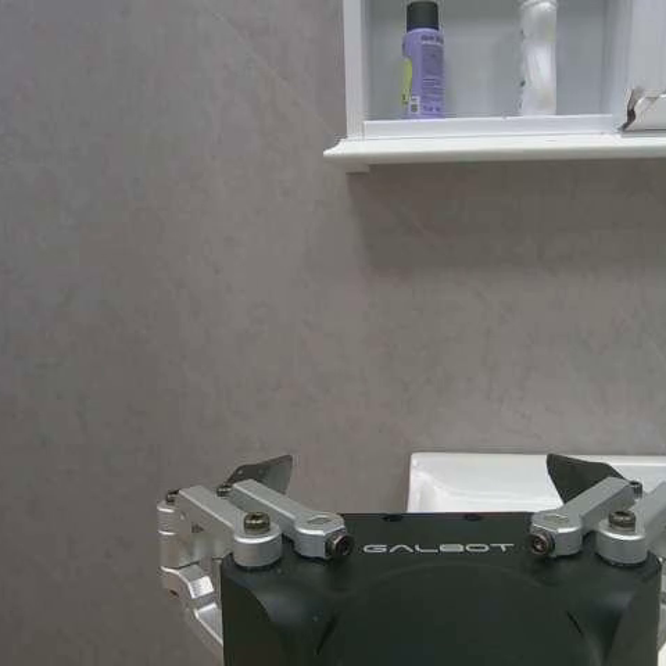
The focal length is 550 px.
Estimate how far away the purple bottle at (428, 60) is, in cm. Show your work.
Real span: about 4.1 cm
Endpoints: (404, 60), (443, 60)
Span in the image = 443 - 404 = 39 px
Depth = focal length * real span / span in the image = 550 * 4.1 / 39 = 57.8 cm
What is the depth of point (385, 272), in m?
0.693
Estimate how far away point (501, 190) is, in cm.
65.9
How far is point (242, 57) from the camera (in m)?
0.653
